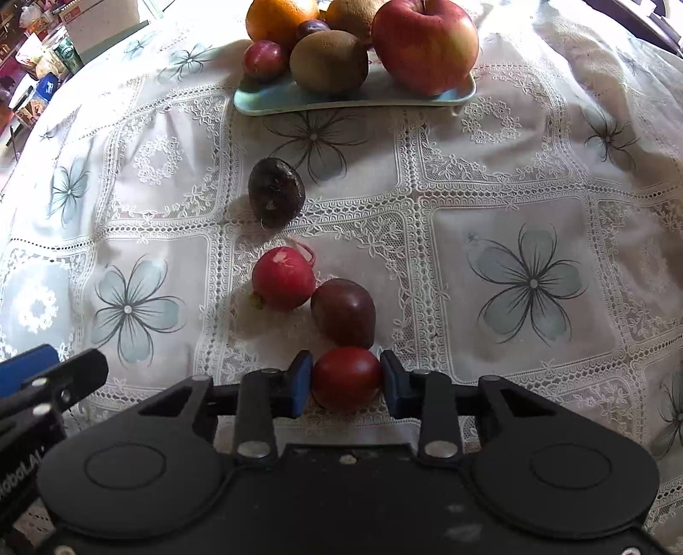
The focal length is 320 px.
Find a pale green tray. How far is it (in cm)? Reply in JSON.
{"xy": [272, 104], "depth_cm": 21.8}
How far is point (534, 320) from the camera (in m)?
0.169
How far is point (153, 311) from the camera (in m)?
0.192
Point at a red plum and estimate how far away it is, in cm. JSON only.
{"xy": [346, 376], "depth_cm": 12.7}
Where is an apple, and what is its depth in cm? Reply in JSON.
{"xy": [424, 42], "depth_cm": 15.7}
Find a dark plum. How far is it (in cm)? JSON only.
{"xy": [343, 312], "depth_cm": 16.5}
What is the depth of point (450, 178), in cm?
20.0
